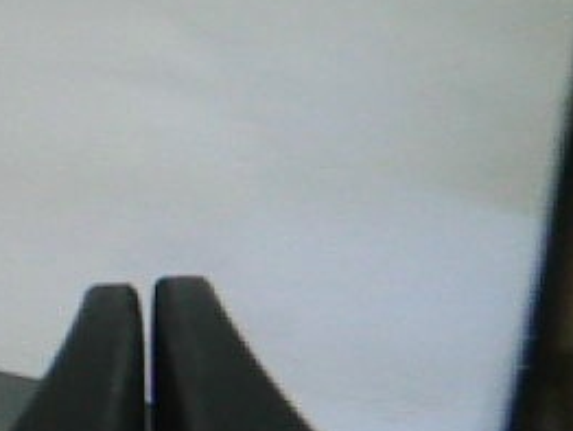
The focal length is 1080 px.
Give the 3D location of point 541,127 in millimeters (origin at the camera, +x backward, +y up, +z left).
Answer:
(-945, 75, -211)

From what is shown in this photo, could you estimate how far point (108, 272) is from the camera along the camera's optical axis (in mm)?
1119

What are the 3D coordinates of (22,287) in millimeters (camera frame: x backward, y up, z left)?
(-1154, -79, 281)

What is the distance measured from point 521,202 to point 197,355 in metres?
0.914

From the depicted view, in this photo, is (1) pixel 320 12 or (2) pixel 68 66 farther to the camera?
(2) pixel 68 66

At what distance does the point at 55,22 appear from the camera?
37.68 inches

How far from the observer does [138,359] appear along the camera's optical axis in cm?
9.9

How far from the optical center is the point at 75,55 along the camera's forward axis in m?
0.975

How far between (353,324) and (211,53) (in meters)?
0.318

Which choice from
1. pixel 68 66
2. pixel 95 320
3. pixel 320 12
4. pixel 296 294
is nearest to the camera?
pixel 95 320

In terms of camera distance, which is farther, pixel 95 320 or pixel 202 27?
pixel 202 27

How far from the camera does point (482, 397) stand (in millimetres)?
1137

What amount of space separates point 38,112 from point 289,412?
96.2 cm

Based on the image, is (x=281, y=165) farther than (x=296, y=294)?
No

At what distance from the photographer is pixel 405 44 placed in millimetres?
917

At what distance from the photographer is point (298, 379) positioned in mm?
1159

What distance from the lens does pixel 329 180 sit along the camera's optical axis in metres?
1.008

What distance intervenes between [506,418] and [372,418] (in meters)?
0.130

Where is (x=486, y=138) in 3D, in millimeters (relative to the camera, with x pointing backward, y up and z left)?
(-958, 67, -169)

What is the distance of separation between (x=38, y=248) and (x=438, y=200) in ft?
1.350

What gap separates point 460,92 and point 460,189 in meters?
0.097

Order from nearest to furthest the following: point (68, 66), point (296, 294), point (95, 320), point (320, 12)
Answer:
point (95, 320) → point (320, 12) → point (68, 66) → point (296, 294)

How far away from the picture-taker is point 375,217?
1.025 meters
